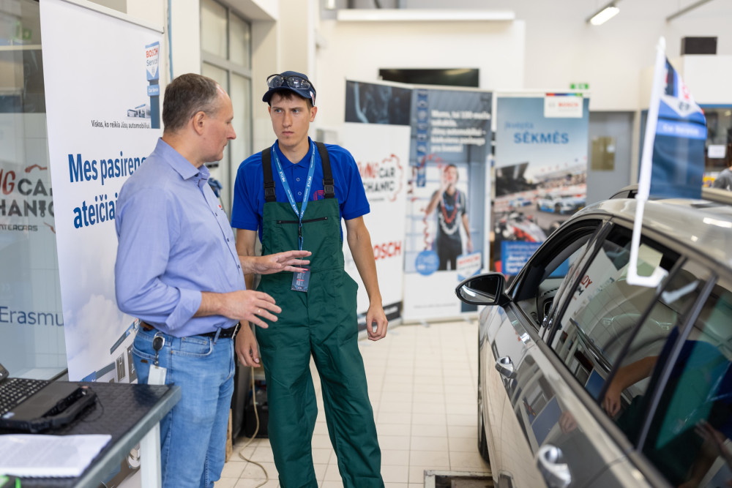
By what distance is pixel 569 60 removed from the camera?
11055mm

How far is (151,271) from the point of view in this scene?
1720mm

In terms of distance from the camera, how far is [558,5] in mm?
11016

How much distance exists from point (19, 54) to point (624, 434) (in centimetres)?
230

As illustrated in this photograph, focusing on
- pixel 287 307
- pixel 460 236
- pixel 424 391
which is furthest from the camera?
pixel 460 236

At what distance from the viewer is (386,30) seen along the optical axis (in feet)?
28.0

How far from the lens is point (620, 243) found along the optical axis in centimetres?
168

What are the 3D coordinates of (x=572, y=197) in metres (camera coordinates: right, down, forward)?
(2.08, -0.46, 6.58)

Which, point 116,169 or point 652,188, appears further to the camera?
point 116,169

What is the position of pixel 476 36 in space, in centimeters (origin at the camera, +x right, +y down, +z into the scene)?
(143, -271, 851)

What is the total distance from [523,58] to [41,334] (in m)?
7.43

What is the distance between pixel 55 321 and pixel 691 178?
7.37 ft

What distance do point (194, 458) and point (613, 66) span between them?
1085 centimetres

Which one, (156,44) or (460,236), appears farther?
(460,236)

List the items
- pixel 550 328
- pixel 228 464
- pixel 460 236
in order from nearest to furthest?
pixel 550 328, pixel 228 464, pixel 460 236

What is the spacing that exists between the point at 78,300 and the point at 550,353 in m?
1.49

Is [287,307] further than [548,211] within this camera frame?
No

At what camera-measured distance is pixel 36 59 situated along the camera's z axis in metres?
2.44

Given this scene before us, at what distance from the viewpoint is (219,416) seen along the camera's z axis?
81.0 inches

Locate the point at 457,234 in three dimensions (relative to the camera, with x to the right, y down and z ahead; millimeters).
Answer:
(877, -91, 6242)

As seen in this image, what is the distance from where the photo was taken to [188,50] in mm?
3861

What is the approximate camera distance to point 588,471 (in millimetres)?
1156

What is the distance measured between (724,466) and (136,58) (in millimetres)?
2370
